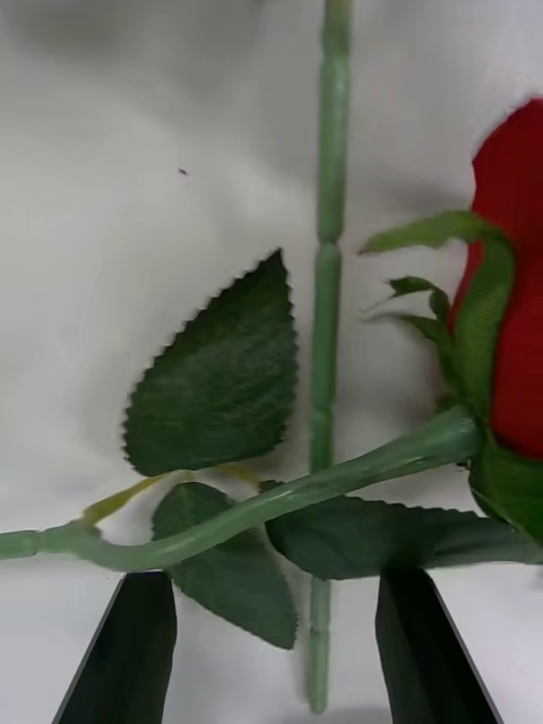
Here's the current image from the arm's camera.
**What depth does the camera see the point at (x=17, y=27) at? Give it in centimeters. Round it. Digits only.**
10

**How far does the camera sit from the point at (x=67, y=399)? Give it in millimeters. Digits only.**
113

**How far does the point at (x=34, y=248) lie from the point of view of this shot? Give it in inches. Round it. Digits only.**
4

